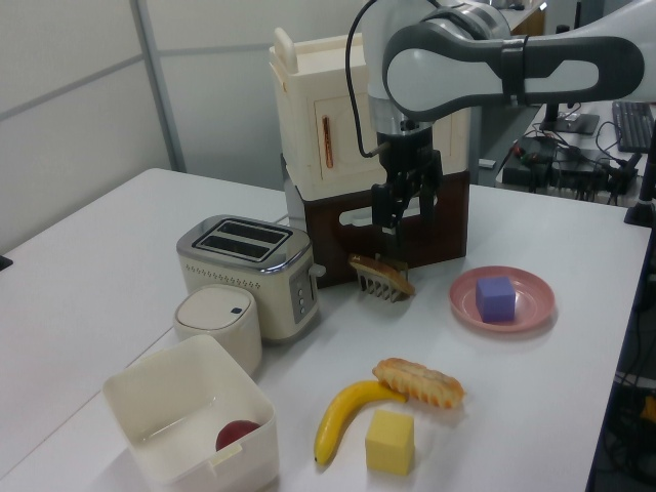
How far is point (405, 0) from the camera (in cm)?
72.0
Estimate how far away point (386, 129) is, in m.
0.806
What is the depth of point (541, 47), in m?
0.587
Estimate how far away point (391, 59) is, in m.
0.661
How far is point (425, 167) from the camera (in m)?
0.890
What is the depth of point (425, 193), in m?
0.932
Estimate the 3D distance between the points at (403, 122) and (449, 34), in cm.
16.7
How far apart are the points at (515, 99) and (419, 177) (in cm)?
26.6
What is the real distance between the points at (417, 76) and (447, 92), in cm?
3.5
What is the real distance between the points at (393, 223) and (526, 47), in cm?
32.8
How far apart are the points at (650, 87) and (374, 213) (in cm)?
37.4
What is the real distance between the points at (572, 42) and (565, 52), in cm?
1.1
